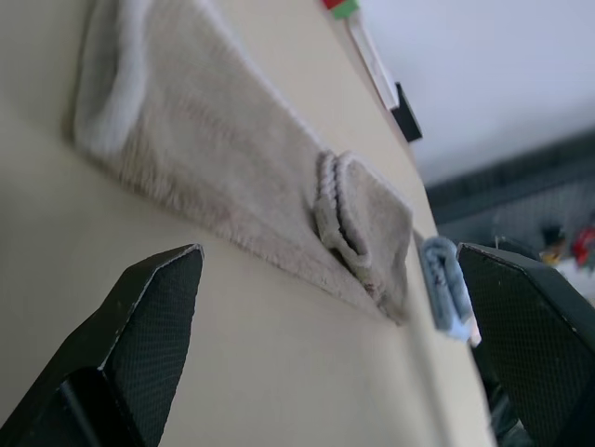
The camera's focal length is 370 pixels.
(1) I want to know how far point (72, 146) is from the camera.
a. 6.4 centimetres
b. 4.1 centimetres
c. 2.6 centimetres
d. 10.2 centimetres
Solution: d. 10.2 centimetres
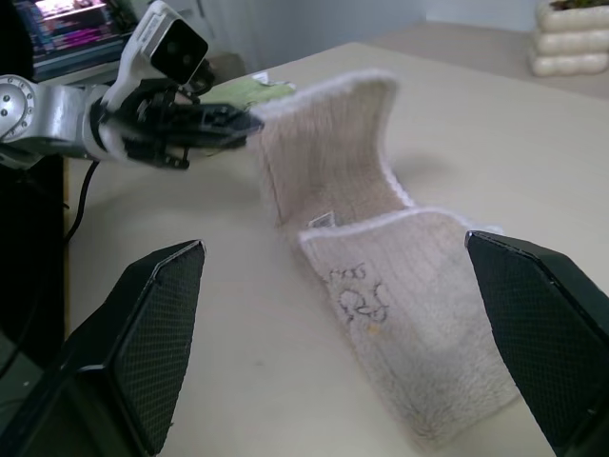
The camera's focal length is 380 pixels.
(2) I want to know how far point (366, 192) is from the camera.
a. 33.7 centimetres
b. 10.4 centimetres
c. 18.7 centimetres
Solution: a. 33.7 centimetres
